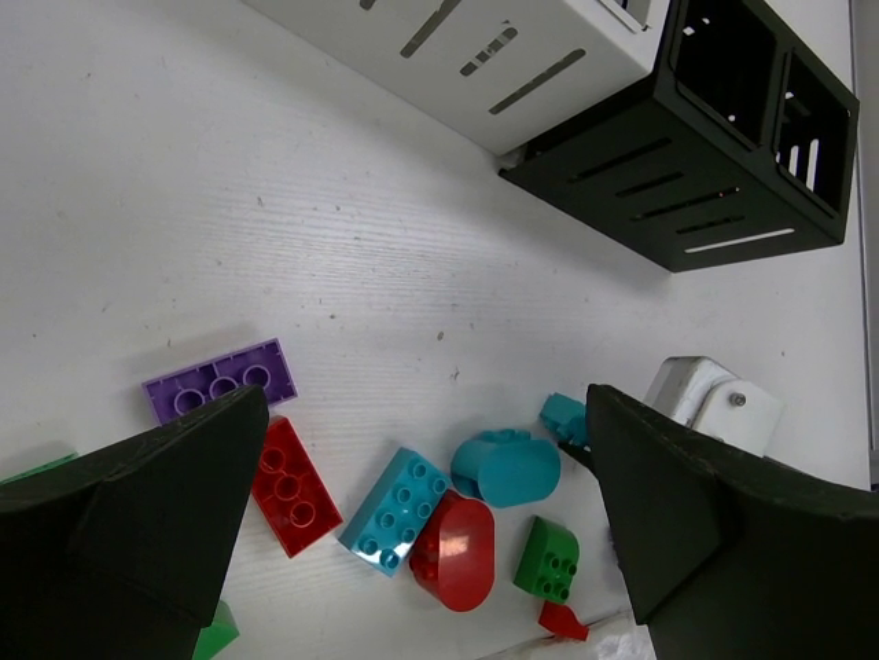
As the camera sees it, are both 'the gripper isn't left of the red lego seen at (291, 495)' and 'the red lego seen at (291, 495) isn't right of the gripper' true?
Yes

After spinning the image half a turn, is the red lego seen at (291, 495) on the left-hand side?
No

